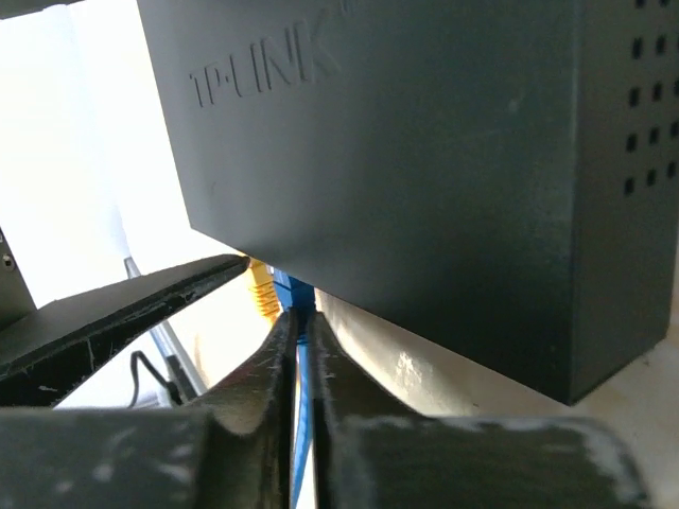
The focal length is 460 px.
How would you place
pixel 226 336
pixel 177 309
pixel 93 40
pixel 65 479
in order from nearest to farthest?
pixel 65 479 < pixel 177 309 < pixel 226 336 < pixel 93 40

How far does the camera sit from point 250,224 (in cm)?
12.6

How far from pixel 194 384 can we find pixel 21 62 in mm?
396

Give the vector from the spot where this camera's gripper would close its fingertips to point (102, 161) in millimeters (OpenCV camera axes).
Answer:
(-292, -140, 422)

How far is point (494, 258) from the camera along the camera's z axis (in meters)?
0.060

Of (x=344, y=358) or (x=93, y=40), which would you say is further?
(x=93, y=40)

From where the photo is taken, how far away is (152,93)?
27.2 cm

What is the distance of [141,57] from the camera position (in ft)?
0.885

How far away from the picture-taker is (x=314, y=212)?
96mm

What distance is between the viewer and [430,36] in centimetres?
5.8

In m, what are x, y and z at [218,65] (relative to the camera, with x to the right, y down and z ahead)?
(-0.031, -0.048, 0.114)

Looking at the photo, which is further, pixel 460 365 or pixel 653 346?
pixel 460 365

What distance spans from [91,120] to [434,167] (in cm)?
59.3

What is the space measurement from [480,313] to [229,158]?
0.282ft

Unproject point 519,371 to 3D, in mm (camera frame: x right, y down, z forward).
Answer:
(24, 16, 62)

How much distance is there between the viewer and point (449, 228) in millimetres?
65

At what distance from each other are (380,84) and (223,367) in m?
0.289

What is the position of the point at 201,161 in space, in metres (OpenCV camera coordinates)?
(-0.045, -0.030, 0.147)

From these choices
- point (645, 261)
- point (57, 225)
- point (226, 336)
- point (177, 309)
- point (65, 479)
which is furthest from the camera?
point (57, 225)

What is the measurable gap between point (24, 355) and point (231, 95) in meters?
0.080

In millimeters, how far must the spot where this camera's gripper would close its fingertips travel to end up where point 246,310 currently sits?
96

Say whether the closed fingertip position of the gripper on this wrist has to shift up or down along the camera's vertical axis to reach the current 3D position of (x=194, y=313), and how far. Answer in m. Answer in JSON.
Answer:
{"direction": "down", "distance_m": 0.025}

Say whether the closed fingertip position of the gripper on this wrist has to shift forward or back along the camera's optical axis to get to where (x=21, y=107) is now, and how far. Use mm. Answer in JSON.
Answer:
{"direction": "forward", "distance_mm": 347}

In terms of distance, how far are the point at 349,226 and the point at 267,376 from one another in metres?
0.034

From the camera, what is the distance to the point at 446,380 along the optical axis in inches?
4.57

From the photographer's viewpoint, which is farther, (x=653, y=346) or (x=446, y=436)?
(x=653, y=346)

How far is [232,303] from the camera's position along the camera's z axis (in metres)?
0.256
